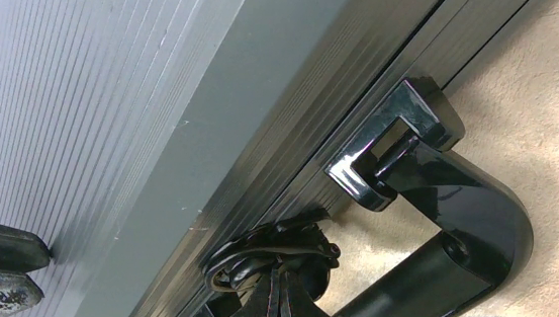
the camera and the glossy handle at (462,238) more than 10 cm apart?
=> yep
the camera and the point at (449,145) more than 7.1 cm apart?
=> yep
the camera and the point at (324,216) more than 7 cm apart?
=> yep
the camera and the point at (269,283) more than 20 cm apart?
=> nope
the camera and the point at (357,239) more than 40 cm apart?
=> nope
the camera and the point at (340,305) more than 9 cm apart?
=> yep
